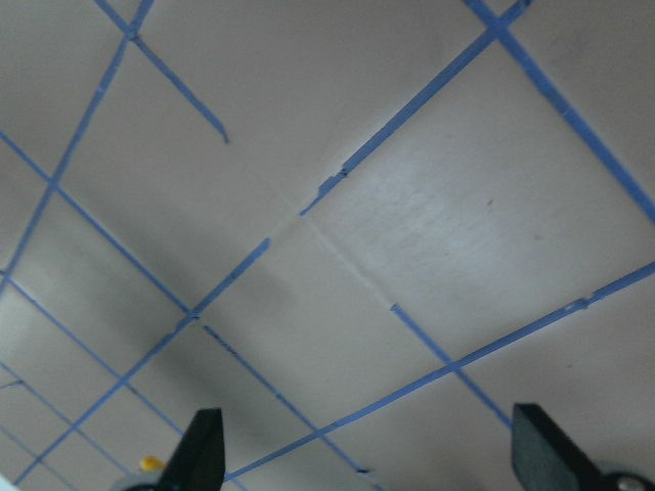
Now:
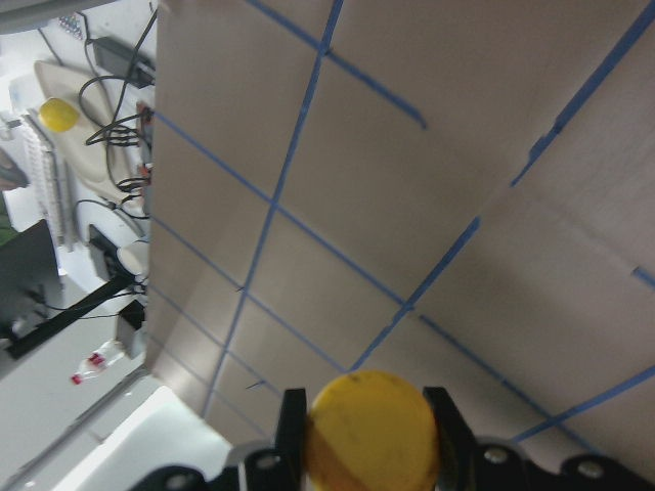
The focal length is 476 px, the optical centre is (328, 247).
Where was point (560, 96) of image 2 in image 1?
[350, 143]
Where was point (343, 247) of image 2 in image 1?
[130, 245]
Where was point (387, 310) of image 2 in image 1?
[171, 316]
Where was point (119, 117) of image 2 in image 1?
out of view
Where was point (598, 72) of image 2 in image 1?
[382, 130]
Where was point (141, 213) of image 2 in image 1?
out of view
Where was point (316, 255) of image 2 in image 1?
[99, 249]
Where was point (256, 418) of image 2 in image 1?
[7, 421]
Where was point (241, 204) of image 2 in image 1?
[12, 177]
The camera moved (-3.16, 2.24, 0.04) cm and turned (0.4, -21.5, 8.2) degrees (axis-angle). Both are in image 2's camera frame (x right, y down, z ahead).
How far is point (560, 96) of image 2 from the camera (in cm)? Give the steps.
In image 1: (350, 143)
Lens distortion: small
With the camera's turn undone = (350, 143) rotated by (-0.4, 21.5, -8.2) degrees = (523, 122)
Shift in x = 523 - 560 = -37 px
Pixels from centre = 523 - 328 = 195 px
Depth = (focal length × move right - pixels from centre × move ahead) / shift = (476 × (-3.16) - 195 × 0.04) / (-37) = (-1504.16 - 7.8) / (-37) = -1511.96 / (-37) = 40.9 cm
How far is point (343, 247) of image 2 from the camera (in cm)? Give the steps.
In image 1: (130, 245)
Lens distortion: small
With the camera's turn undone = (130, 245) rotated by (-0.4, 21.5, -8.2) degrees = (320, 262)
Shift in x = 320 - 343 = -23 px
Pixels from centre = 320 - 328 = -8 px
Depth = (focal length × move right - pixels from centre × move ahead) / shift = (476 × (-3.16) - (-8) × 0.04) / (-23) = (-1504.16 - (-0.32)) / (-23) = -1503.84 / (-23) = 65.4 cm
